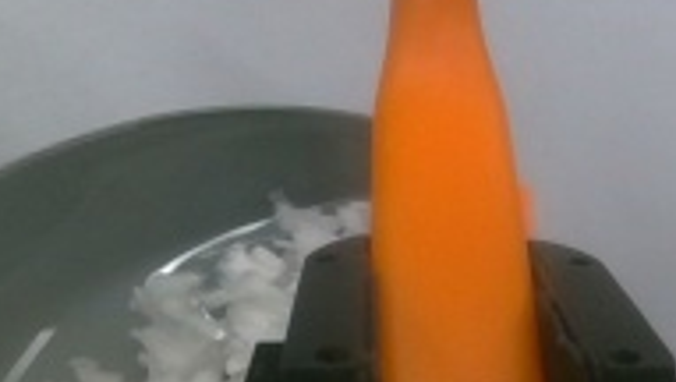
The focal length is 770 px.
1. I'd like the distance from the camera to the point at x=575, y=298.
3.5 inches
2. Quick one: depth of the point at x=122, y=355?
7.3 inches
3. How far is it from the point at x=40, y=334 over to the point at x=582, y=146?
6.0 inches
4. How far is the point at x=522, y=235 from me, looking through this camera?
4.4 inches
